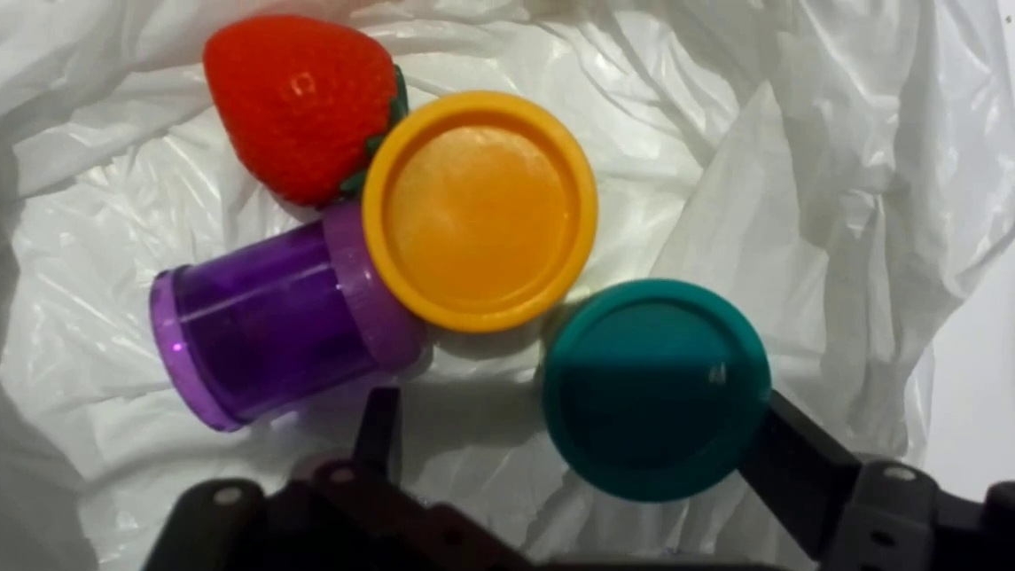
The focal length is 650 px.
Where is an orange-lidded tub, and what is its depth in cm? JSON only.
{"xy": [480, 211], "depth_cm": 14.5}
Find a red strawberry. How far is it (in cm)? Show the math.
Position in the image: (300, 106)
Edges: (227, 133), (401, 73)
Span in the image = √((401 − 227)² + (133 − 73)²) = 184 px
Physical span ≈ 4.6 cm
Depth = focal length × physical span ÷ span in the image = 650 × 4.6 ÷ 184 = 16.2 cm
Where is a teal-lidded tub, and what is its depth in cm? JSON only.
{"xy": [656, 389], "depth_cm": 15.1}
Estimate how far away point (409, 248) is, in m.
0.145
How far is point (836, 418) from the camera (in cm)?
16.7
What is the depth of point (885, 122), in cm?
13.4
